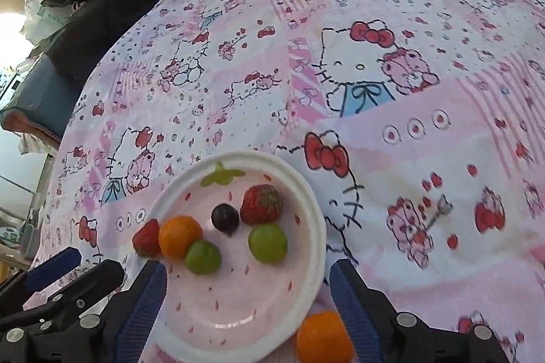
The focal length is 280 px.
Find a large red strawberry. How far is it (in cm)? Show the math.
Pixel: (263, 203)
Edges: (241, 208), (281, 199)
Apparent size = √((281 − 241)² + (208 − 199)²) = 41 px
True size ≈ 3.4 cm
Distance = focal length × true size ÷ apparent size = 280 × 3.4 ÷ 41 = 23.2 cm
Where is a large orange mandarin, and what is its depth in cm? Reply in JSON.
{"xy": [324, 347], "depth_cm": 15.1}
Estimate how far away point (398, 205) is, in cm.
18.7
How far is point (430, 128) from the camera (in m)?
0.18
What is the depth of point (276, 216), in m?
0.23
